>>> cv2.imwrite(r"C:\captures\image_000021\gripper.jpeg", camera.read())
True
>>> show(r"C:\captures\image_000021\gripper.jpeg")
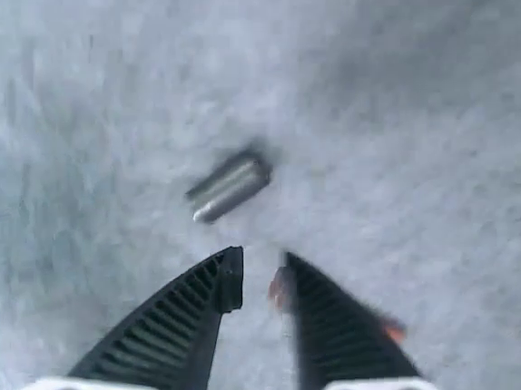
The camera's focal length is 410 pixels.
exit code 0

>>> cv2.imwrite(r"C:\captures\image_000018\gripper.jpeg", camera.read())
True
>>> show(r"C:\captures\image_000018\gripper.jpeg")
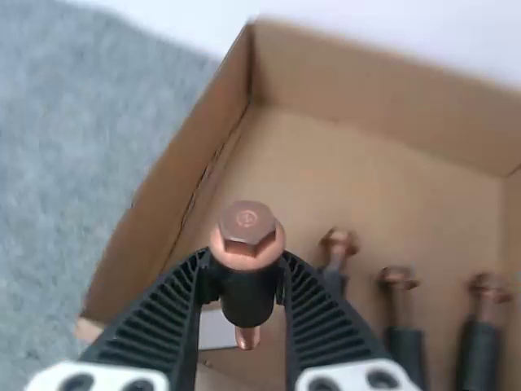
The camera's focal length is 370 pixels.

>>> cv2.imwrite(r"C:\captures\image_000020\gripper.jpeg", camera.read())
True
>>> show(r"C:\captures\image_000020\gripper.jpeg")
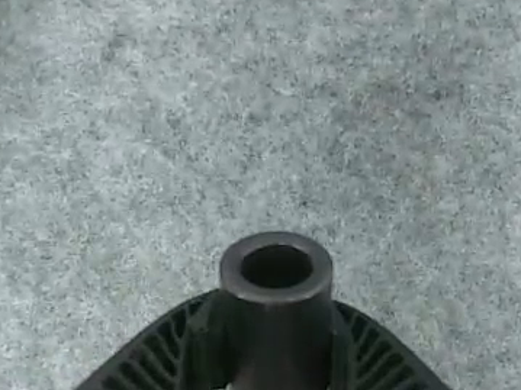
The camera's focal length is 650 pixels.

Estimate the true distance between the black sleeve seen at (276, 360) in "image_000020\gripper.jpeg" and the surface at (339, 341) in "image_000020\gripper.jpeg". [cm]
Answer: 1.2 cm
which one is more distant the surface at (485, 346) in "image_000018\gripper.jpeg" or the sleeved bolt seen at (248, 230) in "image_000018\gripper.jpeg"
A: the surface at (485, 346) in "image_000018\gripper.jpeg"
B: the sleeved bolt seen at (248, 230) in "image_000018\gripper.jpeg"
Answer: A
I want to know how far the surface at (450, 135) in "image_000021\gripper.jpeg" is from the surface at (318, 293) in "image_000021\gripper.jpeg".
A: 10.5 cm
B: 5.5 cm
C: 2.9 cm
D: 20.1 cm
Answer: A
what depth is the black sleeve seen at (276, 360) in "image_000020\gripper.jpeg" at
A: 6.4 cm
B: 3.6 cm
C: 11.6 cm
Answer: C
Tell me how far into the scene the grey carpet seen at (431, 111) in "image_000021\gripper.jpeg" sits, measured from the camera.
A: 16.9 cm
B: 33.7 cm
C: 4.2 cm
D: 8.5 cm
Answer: A
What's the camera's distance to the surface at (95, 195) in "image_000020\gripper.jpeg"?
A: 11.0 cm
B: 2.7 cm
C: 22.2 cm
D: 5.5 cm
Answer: C
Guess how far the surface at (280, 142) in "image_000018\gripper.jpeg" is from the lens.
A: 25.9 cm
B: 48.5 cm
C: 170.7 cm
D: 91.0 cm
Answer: A
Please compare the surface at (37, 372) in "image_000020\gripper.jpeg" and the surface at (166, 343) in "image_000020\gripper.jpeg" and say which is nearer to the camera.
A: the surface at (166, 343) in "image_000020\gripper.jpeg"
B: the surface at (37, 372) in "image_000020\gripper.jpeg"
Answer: A
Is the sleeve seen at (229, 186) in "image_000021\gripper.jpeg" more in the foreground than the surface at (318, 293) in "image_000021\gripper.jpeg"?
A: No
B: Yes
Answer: A
